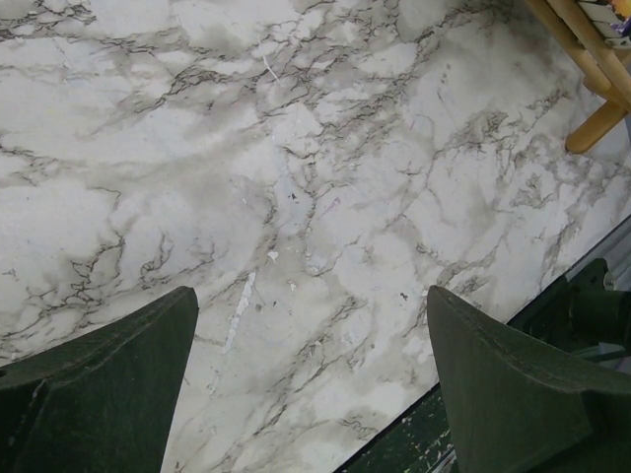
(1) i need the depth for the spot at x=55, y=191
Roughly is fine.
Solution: 0.24 m.
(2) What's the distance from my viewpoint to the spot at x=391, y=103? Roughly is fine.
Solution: 0.37 m.
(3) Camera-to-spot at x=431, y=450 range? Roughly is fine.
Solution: 0.38 m.
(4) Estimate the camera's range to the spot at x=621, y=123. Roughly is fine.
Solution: 0.62 m.
